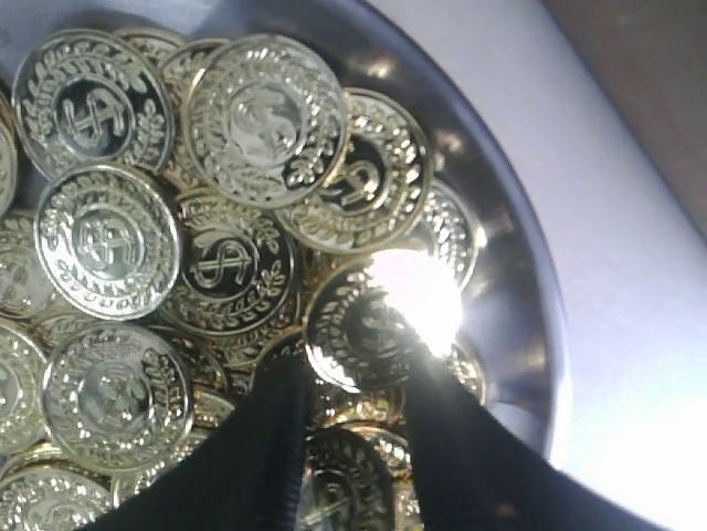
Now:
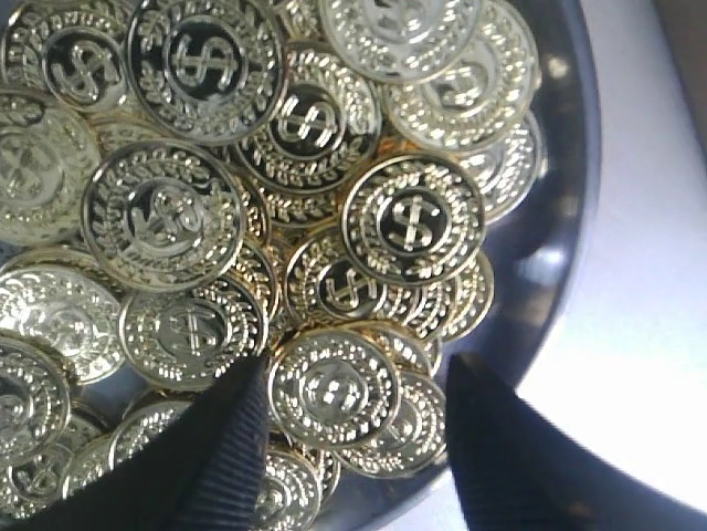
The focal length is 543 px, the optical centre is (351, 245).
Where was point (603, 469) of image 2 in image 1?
on the gripper
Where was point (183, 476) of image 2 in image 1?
on the gripper
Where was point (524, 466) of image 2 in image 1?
on the gripper
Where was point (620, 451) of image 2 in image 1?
out of view
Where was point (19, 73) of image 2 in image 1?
out of view
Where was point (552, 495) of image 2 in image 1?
on the gripper
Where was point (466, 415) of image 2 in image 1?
on the gripper
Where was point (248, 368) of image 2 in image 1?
on the gripper
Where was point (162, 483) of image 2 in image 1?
on the gripper
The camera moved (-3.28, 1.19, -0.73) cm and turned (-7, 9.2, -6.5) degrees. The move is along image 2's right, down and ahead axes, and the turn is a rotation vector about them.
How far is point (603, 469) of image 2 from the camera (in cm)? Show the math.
In image 1: it moves with the camera, so can't triangulate
Depth ~ 7.7 cm
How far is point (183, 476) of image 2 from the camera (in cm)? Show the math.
In image 1: it moves with the camera, so can't triangulate
Depth ~ 7.0 cm
